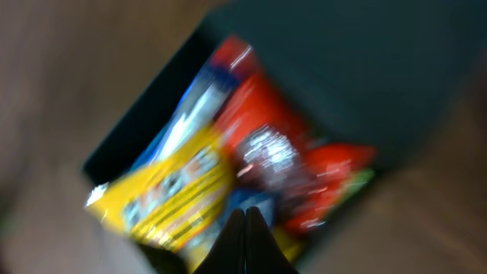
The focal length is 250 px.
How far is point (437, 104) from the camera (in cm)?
23.2
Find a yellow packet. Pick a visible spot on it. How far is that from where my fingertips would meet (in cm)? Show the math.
Where the fingertips would meet: at (240, 226), depth ≈ 9.5 cm
Yellow packet: at (161, 205), depth ≈ 19.1 cm
Forward = object depth - fingertip depth = 19.1 - 9.5 = 9.6 cm
Right of the fingertips ≈ -6.1 cm
Down from the fingertips ≈ 1.9 cm
Straight-line distance = sqrt(forward^2 + right^2 + down^2) = sqrt(9.6^2 + (-6.1)^2 + 1.9^2) = 11.5 cm
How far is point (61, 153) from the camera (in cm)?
33.9
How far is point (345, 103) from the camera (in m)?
0.178
